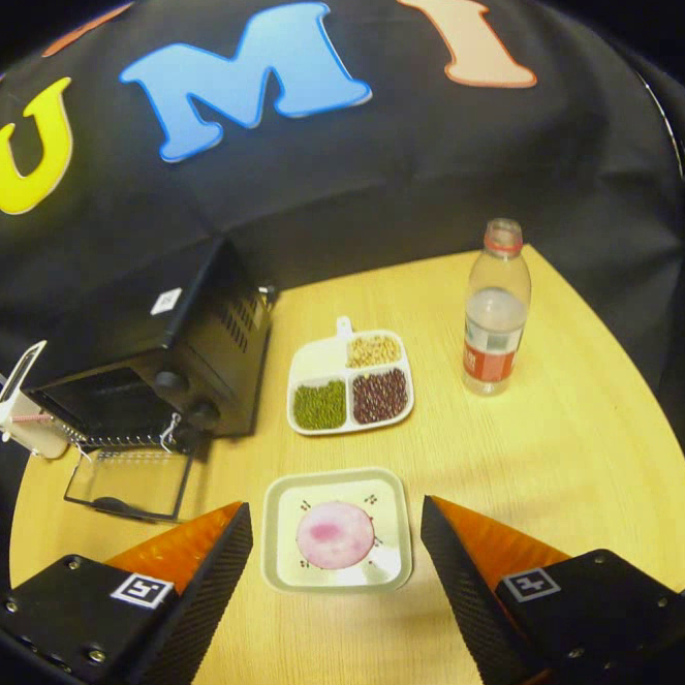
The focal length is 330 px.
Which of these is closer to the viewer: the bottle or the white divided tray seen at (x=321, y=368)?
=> bottle
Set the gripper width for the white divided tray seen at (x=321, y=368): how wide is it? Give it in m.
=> 0.158
